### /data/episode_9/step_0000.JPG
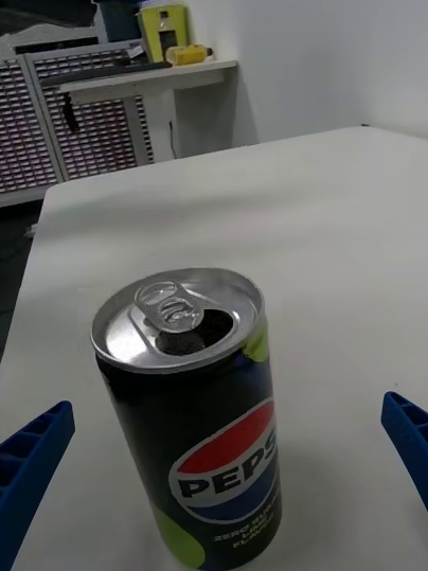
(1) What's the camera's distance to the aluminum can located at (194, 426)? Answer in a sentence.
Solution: From the lens, the aluminum can located at (194, 426) is about 11.3 cm away.
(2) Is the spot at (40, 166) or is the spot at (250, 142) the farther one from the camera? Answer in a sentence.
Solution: Of the spot at (40, 166) and the spot at (250, 142), the camera is farther from the spot at (40, 166).
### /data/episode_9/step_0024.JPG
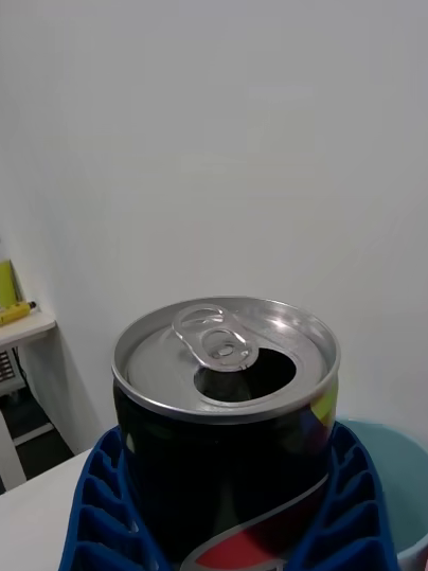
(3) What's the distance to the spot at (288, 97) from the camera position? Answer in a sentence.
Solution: The distance from the camera to the spot at (288, 97) is 36.7 cm.
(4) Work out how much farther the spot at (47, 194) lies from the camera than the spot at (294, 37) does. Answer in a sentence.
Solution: Behind the spot at (294, 37), at a greater camera distance, sits the spot at (47, 194), by 77.7 cm.
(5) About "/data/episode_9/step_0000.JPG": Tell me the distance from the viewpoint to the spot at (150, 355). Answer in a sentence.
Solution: The camera is separated from the spot at (150, 355) by 11.0 cm.
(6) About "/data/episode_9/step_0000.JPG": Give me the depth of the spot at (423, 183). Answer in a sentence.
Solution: The picture puts the spot at (423, 183) at a depth of 48.6 cm.
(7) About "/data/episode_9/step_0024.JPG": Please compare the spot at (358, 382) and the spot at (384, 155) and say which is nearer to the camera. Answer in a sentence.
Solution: The nearer to the camera, of the spot at (358, 382) and the spot at (384, 155), is the spot at (384, 155).
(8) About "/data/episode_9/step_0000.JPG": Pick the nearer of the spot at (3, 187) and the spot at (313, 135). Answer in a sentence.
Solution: Of the spot at (3, 187) and the spot at (313, 135), the camera is closer to the spot at (313, 135).
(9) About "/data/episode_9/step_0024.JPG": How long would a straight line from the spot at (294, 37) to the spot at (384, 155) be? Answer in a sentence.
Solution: Going straight from the spot at (294, 37) to the spot at (384, 155) covers 13.0 cm.
